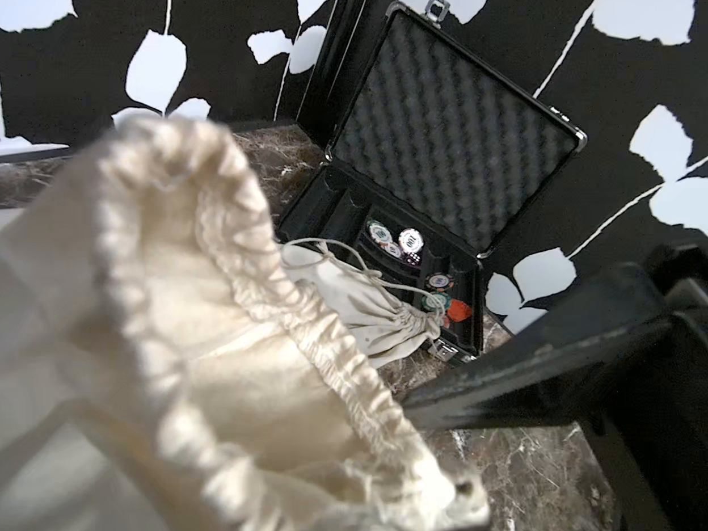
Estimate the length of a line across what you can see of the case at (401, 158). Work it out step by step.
Physical span ~ 30.3 cm
Edge pixels: (337, 125), (516, 218)
Apparent span = sqrt((516 - 337)**2 + (218 - 125)**2) = 202 px
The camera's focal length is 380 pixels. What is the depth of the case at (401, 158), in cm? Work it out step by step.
Depth = focal length * physical span / apparent span = 380 * 30.3 / 202 = 57.0 cm
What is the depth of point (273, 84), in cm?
63.9
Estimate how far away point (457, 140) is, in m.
0.55
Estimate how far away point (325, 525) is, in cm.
7.9
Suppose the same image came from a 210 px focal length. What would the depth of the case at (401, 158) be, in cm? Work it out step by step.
Depth = focal length * physical span / apparent span = 210 * 30.3 / 202 = 31.5 cm
